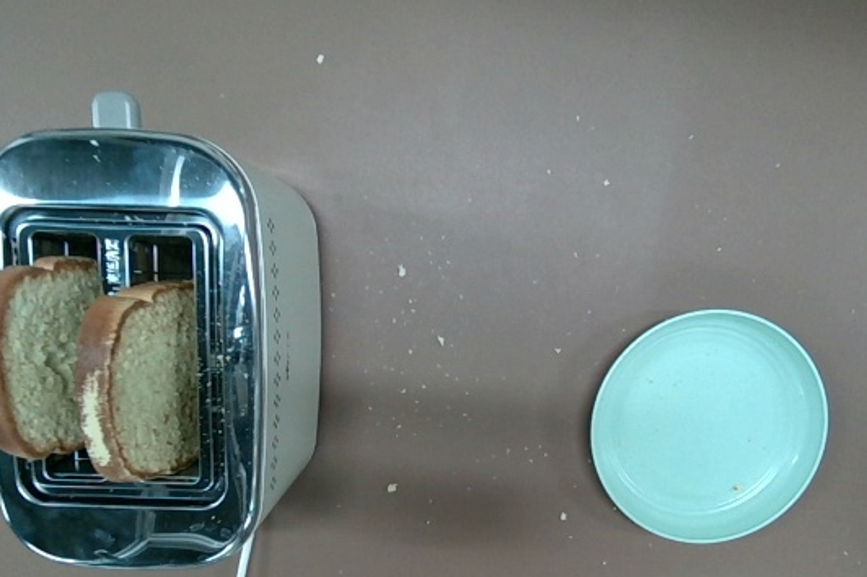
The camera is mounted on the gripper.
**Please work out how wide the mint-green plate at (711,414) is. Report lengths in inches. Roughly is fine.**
8

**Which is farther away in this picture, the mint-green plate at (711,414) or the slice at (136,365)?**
mint-green plate

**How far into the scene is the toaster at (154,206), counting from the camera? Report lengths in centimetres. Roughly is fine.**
33

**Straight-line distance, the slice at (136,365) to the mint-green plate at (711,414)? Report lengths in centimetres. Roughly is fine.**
44

